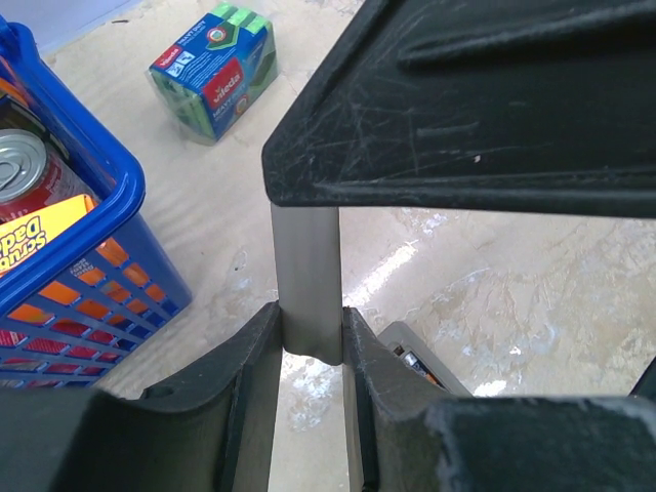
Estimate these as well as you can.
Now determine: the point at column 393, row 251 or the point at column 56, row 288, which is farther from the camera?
the point at column 393, row 251

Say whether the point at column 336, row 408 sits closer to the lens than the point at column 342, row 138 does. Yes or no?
no

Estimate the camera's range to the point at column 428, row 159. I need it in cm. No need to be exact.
7cm

